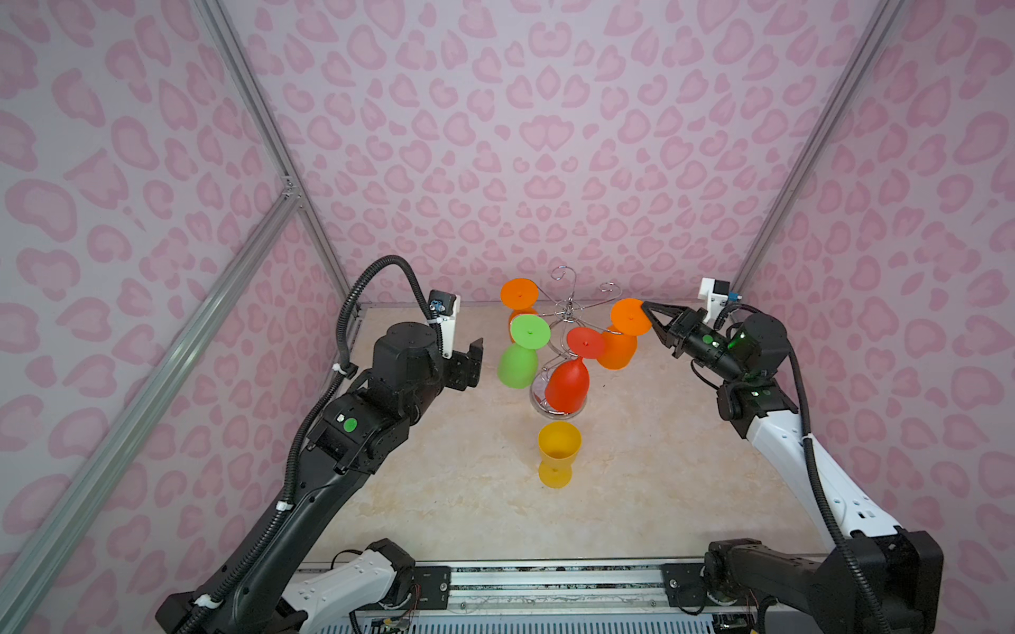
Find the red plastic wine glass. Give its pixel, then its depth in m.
(566, 388), 0.771 m
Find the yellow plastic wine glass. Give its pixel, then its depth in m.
(559, 446), 0.850 m
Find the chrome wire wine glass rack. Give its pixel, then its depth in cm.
(568, 316), 77.4 cm
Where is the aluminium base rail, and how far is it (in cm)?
(436, 596), 73.8 cm
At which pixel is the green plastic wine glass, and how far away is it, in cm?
(517, 362), 79.4 cm
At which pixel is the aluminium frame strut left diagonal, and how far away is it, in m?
(126, 438), 0.526 m
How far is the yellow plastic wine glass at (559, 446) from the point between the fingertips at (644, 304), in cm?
35.2
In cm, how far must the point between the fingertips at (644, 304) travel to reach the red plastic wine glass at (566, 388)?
21.6
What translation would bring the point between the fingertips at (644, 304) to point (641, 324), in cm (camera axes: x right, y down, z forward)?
-0.9, 3.7, -1.5
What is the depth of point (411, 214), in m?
1.029
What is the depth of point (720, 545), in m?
0.665
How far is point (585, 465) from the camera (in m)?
0.903
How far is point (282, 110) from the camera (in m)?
0.834
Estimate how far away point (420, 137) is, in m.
0.888
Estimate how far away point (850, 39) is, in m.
0.751
